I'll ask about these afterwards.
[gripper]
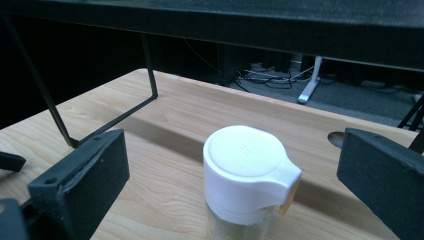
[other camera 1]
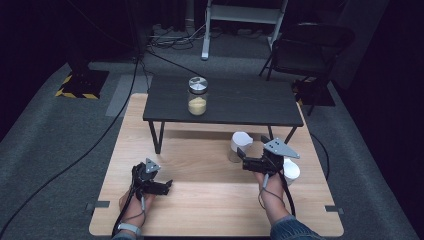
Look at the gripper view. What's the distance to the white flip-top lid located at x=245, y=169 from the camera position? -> ~139 mm
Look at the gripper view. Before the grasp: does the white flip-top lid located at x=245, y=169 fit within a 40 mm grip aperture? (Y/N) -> N
